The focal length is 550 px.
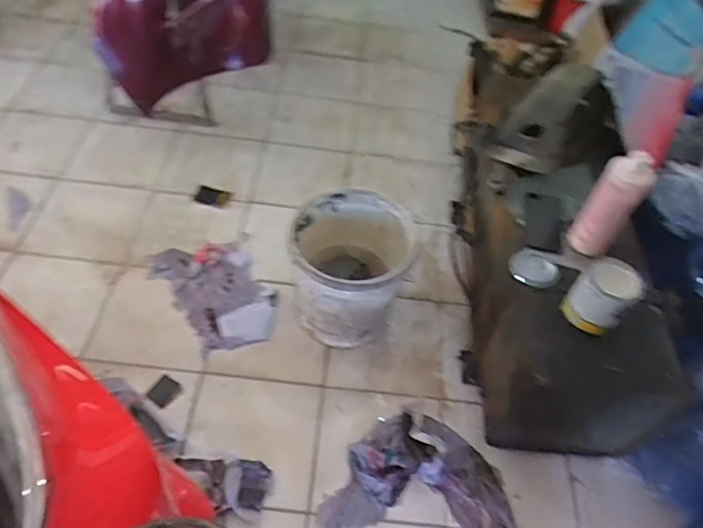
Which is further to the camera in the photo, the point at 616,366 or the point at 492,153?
the point at 492,153

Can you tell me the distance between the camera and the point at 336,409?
134.6 cm

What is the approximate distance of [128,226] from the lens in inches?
61.79

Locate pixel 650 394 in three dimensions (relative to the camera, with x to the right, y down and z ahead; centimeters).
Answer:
(57.7, 25.2, 106.7)

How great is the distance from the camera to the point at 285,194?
1.955m

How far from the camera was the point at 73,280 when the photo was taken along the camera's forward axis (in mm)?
1499

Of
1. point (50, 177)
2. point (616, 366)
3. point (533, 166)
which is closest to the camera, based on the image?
point (616, 366)

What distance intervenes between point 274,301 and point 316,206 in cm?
30.0

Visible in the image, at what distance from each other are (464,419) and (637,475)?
15.59 inches

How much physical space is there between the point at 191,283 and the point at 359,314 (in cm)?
50.5

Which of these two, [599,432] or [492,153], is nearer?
[599,432]

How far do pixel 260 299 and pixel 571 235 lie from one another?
0.802 m

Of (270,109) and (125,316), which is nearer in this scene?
(125,316)

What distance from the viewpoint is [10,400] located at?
18.26 inches

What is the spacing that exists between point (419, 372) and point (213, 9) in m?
1.084

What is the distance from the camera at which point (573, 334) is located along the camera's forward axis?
1.076 meters

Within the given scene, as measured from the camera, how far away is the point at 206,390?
1338mm

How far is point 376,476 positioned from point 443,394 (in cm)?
28.1

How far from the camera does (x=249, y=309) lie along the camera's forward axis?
4.878 feet

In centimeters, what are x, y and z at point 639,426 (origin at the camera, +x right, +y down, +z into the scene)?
(61.9, 35.0, 119.1)

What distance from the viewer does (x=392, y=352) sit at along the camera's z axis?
145.3cm

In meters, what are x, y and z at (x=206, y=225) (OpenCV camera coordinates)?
(-0.425, -0.114, 1.623)

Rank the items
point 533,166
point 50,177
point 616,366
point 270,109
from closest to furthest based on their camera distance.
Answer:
point 616,366 → point 533,166 → point 50,177 → point 270,109
